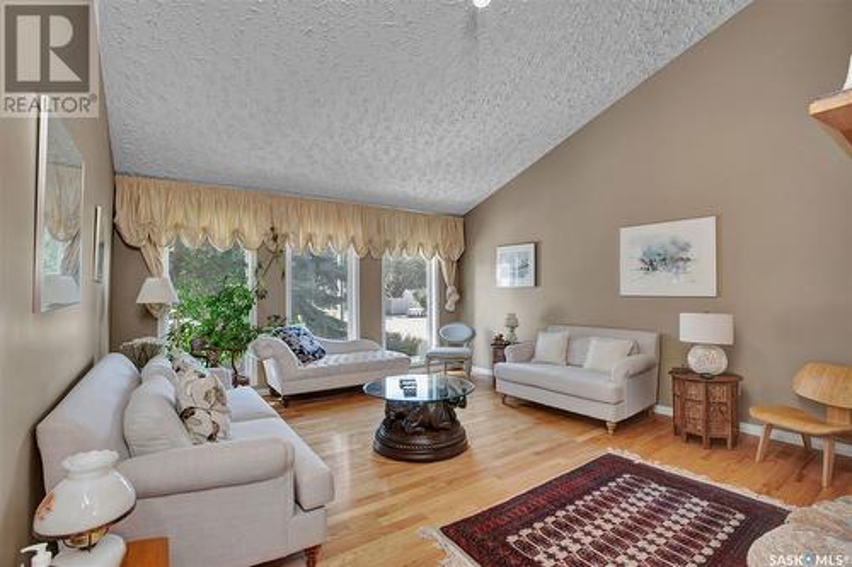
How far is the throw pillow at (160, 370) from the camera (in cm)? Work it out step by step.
Edges: (140, 374), (175, 374)
True size ≈ 22.1 cm
Apparent size = 175 - 140 = 35 px
Focal length ≈ 410 px
Depth = focal length × true size / apparent size = 410 × 22.1 / 35 = 258.9 cm
